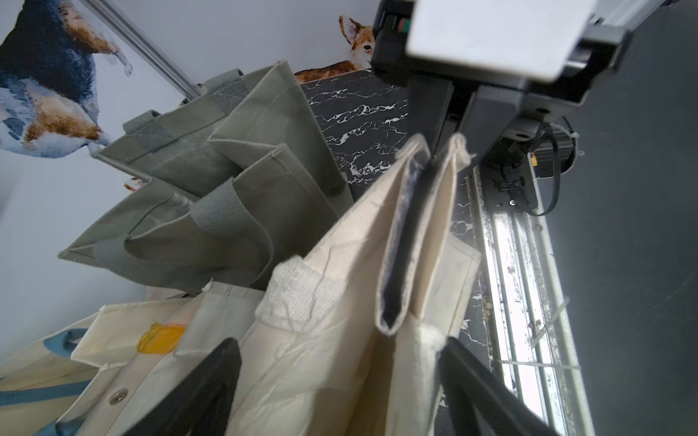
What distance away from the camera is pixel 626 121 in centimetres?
39.3

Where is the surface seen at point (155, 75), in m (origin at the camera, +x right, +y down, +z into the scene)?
(-0.498, -0.344, 0.651)

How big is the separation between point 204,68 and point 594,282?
3.036 feet

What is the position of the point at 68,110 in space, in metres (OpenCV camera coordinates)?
(-0.545, -0.190, 0.486)

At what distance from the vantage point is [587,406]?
30.5cm

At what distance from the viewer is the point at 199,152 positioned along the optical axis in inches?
12.41

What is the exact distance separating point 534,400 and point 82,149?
88.3cm

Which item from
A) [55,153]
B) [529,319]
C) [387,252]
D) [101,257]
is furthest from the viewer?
[55,153]

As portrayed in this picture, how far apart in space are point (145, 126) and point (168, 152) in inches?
1.37

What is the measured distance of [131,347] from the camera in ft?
0.987

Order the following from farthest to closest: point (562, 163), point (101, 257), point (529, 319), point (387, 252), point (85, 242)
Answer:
point (562, 163) > point (529, 319) > point (85, 242) > point (101, 257) > point (387, 252)

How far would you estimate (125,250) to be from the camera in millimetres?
214

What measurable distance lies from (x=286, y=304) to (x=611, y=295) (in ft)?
1.484

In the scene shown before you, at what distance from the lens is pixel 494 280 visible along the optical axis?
37.7cm

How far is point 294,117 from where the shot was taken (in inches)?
11.42

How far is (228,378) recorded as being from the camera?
0.085m

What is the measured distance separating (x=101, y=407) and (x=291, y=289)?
0.290 metres

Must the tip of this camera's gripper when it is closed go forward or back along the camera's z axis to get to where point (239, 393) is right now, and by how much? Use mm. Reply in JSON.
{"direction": "forward", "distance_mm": 19}

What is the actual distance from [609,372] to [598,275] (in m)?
0.114

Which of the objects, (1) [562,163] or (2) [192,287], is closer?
(2) [192,287]

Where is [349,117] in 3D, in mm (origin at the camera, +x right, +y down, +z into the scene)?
(17, -204, 561)

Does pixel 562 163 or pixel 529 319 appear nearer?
pixel 529 319

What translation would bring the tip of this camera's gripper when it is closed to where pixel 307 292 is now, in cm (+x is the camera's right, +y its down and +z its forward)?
(-1.7, -1.5, 2.1)

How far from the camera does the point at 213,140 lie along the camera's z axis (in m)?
0.238

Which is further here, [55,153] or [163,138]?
[55,153]

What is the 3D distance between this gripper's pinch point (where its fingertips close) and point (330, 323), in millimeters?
33

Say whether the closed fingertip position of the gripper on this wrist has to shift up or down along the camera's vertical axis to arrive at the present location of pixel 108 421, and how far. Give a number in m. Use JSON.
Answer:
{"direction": "down", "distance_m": 0.152}
